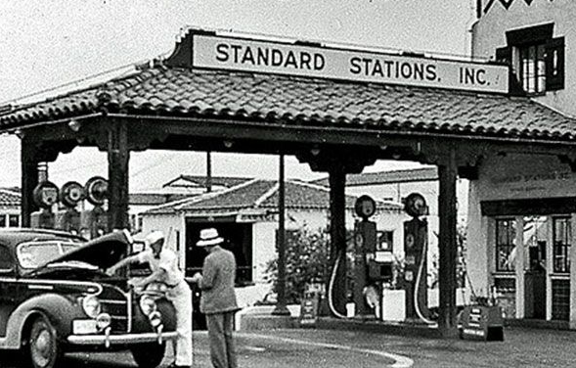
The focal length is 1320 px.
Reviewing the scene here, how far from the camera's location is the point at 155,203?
195ft

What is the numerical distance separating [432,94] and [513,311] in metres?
4.91

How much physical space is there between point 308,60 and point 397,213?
23.9 m

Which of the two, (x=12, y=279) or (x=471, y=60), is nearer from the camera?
(x=12, y=279)

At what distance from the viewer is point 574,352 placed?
63.3ft

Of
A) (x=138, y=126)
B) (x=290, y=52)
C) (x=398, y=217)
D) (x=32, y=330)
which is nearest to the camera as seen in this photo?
(x=32, y=330)

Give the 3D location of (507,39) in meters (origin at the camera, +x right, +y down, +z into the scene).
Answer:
(4.27, -2.81, 25.66)

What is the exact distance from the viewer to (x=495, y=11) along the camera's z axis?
25.9m

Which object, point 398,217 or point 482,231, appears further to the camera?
point 398,217

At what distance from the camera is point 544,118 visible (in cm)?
2312

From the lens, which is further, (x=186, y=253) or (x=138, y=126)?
(x=186, y=253)

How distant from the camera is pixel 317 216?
145ft

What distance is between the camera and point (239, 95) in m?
19.9

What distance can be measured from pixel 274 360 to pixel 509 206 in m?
9.23

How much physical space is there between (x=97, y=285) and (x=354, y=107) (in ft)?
22.2

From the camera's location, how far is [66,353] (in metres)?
16.8

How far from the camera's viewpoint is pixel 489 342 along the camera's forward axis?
2075 cm

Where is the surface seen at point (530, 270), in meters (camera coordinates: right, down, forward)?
(4.64, 1.66, 25.19)

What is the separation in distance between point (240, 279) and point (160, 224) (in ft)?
17.8

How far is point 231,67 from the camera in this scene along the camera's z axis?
21.2 m

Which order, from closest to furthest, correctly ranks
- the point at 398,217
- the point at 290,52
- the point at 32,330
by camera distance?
the point at 32,330 → the point at 290,52 → the point at 398,217

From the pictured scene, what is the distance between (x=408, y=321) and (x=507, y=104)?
173 inches

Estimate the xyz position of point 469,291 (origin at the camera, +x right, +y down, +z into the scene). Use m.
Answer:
(3.64, 2.14, 26.33)
